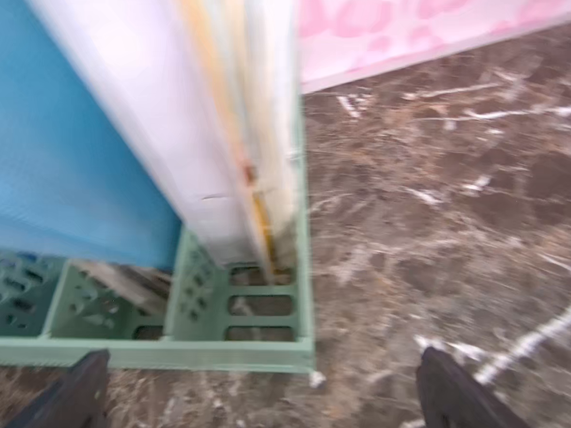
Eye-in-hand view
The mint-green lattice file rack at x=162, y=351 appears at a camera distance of 19.7 cm.
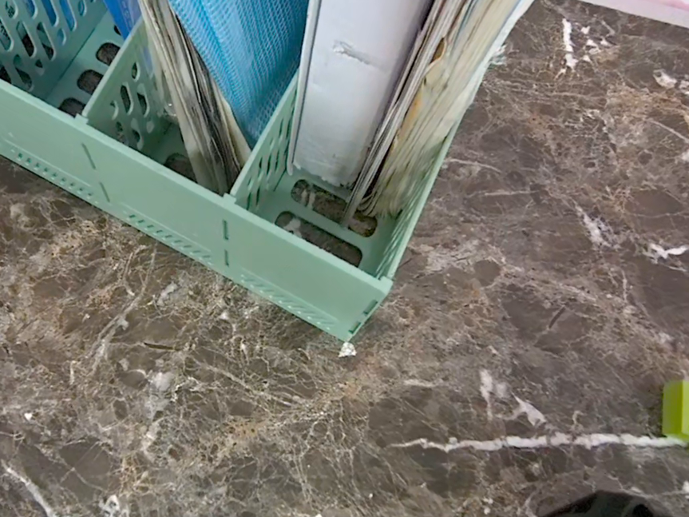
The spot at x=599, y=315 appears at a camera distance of 36.3 cm.
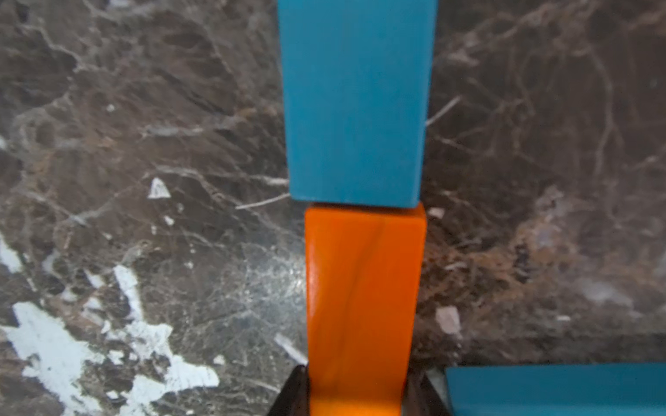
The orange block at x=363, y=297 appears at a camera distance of 7.4 cm.
